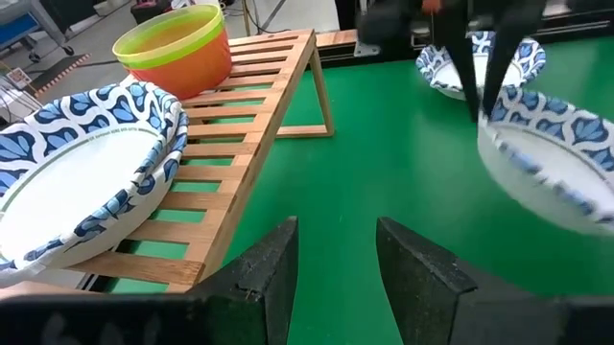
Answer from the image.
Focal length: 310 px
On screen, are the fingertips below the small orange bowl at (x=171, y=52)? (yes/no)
Yes.
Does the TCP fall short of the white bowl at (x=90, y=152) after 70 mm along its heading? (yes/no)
Yes.
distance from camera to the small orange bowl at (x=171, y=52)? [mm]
293
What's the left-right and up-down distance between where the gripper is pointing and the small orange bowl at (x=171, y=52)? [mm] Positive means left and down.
(+142, -65)
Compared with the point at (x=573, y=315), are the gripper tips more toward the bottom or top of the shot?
Top.
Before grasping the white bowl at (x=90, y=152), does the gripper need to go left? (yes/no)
Yes.
